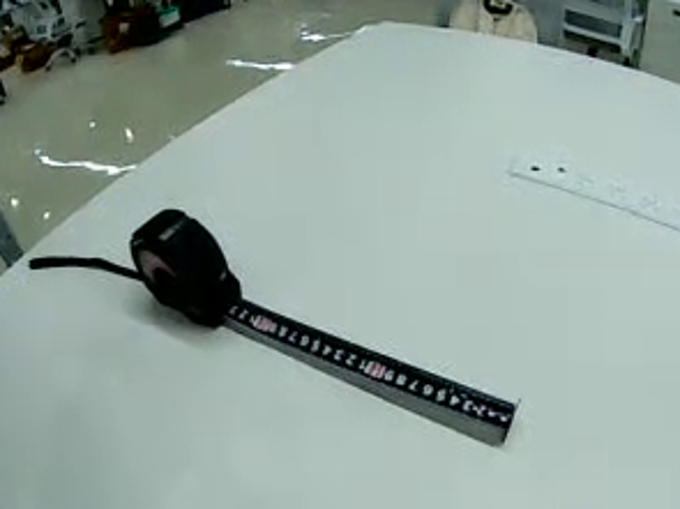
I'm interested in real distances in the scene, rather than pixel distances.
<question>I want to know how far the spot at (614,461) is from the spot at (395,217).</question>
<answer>About 30.6 cm apart.</answer>
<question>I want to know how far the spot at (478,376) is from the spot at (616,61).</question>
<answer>About 301.5 cm apart.</answer>
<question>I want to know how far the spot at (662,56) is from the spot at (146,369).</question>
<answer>About 347.9 cm apart.</answer>
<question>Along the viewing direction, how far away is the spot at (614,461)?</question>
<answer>Close to 27.3 cm.</answer>
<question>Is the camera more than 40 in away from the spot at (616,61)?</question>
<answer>Yes</answer>
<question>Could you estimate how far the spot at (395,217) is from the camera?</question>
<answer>The camera is 48.7 cm from the spot at (395,217).</answer>
